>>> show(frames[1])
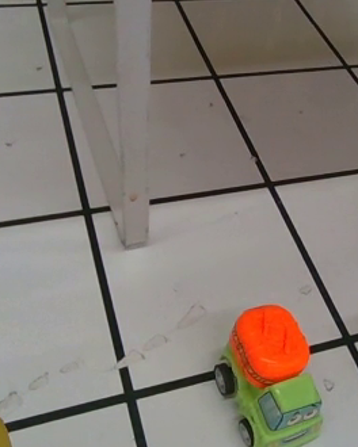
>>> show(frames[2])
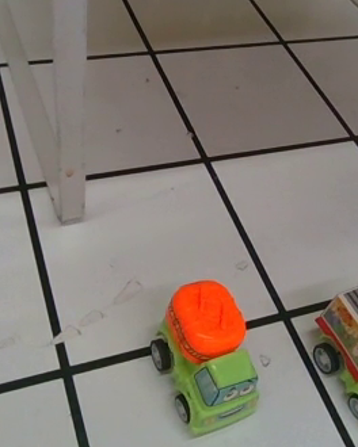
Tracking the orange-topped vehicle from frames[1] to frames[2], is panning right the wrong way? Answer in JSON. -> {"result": "yes"}
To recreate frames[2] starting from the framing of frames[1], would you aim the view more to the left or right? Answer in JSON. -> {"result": "right"}
